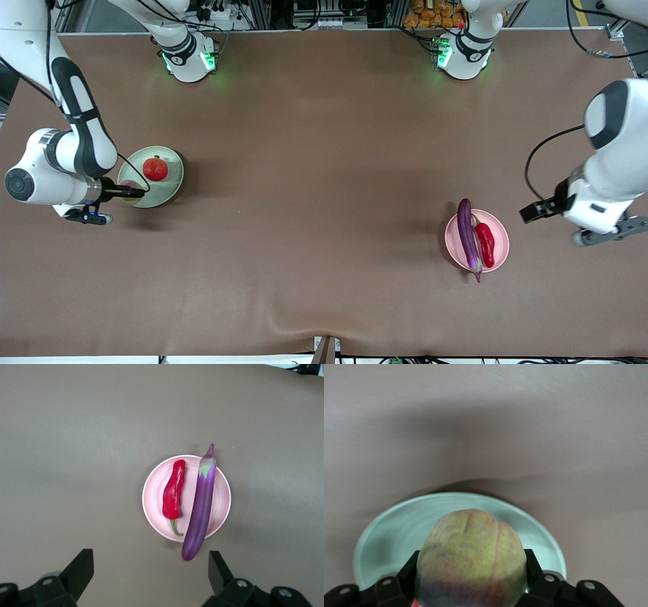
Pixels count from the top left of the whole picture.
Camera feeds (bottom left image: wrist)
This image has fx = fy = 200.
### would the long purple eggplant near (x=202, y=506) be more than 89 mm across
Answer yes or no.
No

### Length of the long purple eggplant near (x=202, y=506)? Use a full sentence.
Physically, the long purple eggplant near (x=202, y=506) is about 250 mm in length.

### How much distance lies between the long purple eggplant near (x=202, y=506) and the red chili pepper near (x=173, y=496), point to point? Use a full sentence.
Taking depth into account, the long purple eggplant near (x=202, y=506) and the red chili pepper near (x=173, y=496) are 66 mm apart.

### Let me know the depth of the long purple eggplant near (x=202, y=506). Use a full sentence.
The long purple eggplant near (x=202, y=506) lies at roughly 407 mm from the camera.

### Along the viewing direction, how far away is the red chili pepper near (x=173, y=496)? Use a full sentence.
Seen from the camera, the red chili pepper near (x=173, y=496) lies at a depth of 429 mm.

